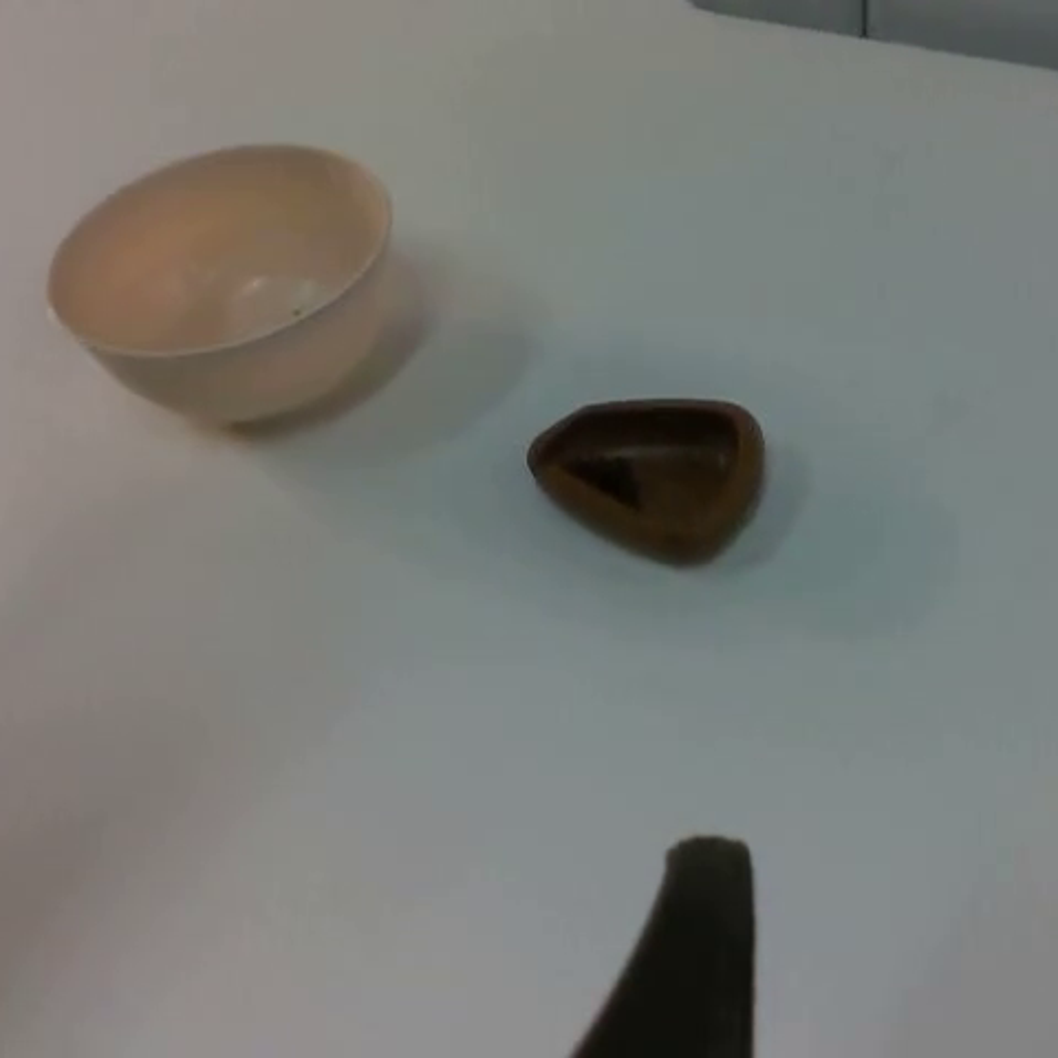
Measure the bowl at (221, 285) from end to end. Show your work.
Physical span ~ 13.8 cm
Endpoints: (49, 284), (382, 284)
Apparent span = 382 - 49 = 333 px
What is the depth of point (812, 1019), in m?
0.394
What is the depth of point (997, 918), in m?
0.409
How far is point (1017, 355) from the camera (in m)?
0.573
